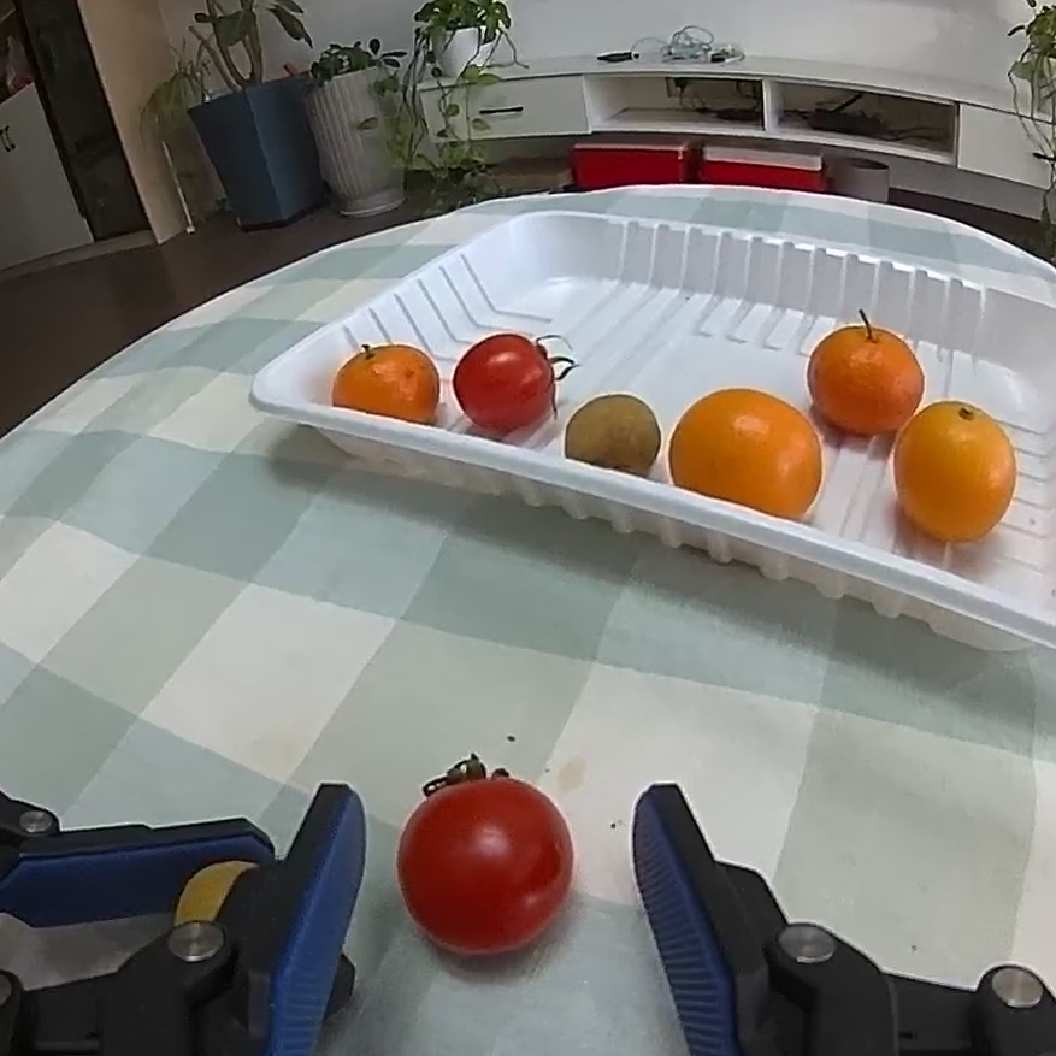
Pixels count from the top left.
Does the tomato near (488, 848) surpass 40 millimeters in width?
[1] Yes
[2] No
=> 2
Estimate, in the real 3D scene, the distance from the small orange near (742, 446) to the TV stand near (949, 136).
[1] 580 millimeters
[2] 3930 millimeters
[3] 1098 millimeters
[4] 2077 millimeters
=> 4
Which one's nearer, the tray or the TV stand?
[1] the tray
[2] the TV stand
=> 1
